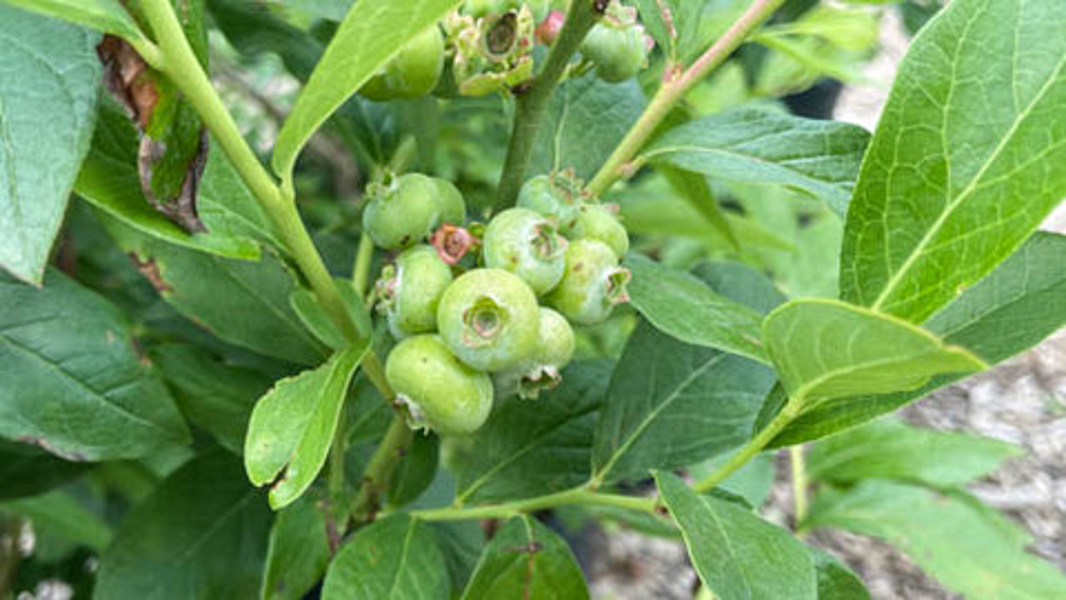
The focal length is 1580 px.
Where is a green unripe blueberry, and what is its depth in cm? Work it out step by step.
Position in the image: (438, 387)
Edges: (394, 350), (483, 423)
Size in pixels = √((483 − 394)² + (423 − 350)²) = 115 px
Real size ≈ 1.3 cm
Distance = focal length × real size ÷ size in pixels = 1580 × 1.3 ÷ 115 = 17.9 cm
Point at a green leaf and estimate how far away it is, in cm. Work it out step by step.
Position in the image: (769, 152)
Edges: (656, 141), (858, 161)
Size in pixels = √((858 − 656)² + (161 − 141)²) = 203 px
Real size ≈ 2.5 cm
Distance = focal length × real size ÷ size in pixels = 1580 × 2.5 ÷ 203 = 19.5 cm
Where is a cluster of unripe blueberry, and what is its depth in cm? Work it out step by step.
Position in the image: (489, 292)
Edges: (385, 370), (609, 205)
Size in pixels = √((609 − 385)² + (370 − 205)²) = 278 px
Real size ≈ 3.1 cm
Distance = focal length × real size ÷ size in pixels = 1580 × 3.1 ÷ 278 = 17.6 cm
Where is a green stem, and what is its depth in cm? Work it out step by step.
Position in the image: (540, 505)
Edges: (411, 514), (654, 498)
Size in pixels = √((654 − 411)² + (514 − 498)²) = 244 px
Real size ≈ 3.1 cm
Distance = focal length × real size ÷ size in pixels = 1580 × 3.1 ÷ 244 = 20.1 cm
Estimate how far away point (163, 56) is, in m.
0.161
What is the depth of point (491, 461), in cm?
22.6
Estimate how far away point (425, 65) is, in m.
0.181
